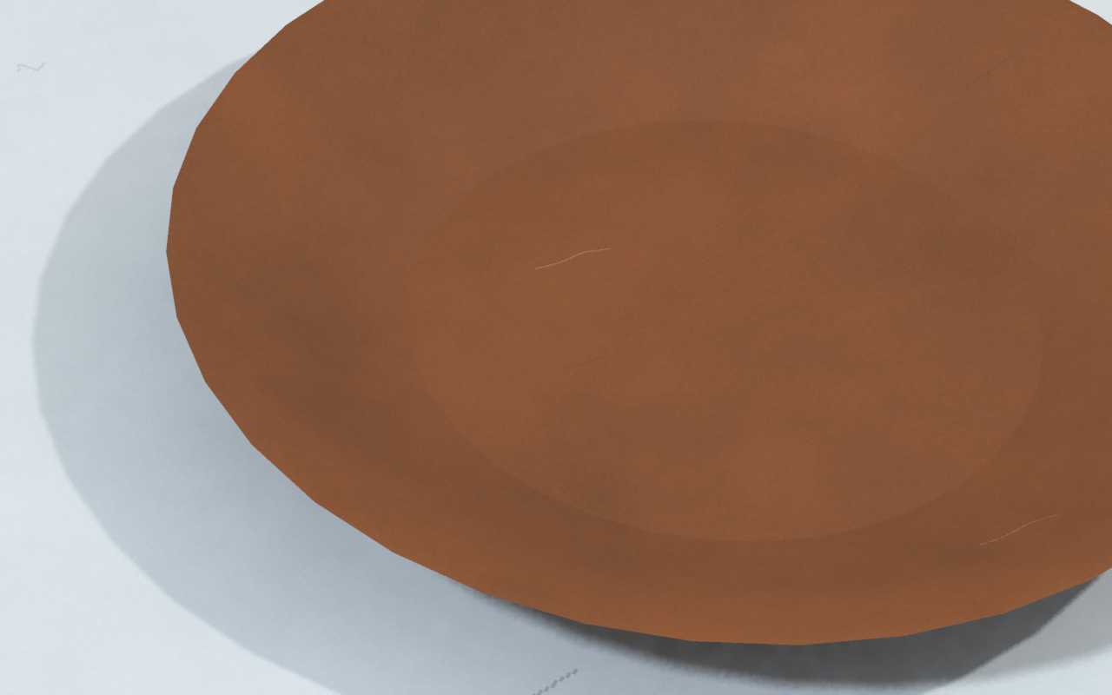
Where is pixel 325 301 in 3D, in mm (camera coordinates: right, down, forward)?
(-44, -9, 872)

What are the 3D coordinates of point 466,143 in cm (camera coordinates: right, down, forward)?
(-1.8, -4.0, 91.3)

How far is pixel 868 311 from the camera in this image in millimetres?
886

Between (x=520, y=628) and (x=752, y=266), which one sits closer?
(x=520, y=628)

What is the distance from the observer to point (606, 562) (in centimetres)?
82.1

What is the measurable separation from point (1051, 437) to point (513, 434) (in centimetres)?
10.0

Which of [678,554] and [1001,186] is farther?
[1001,186]

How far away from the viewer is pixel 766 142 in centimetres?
92.3

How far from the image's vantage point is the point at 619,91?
0.928 m

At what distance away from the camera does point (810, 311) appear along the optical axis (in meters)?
0.885

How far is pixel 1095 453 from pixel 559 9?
157 mm

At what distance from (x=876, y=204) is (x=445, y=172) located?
0.085 meters

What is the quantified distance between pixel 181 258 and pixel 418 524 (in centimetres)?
7.9

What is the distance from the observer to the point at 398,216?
89.6 centimetres

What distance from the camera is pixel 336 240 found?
885 millimetres

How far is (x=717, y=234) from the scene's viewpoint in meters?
0.901

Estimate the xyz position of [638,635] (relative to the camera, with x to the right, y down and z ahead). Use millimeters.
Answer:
(15, 51, 823)

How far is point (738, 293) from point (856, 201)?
37mm

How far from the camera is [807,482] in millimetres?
849

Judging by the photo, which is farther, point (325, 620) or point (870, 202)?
point (870, 202)

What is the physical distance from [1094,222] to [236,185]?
0.167m
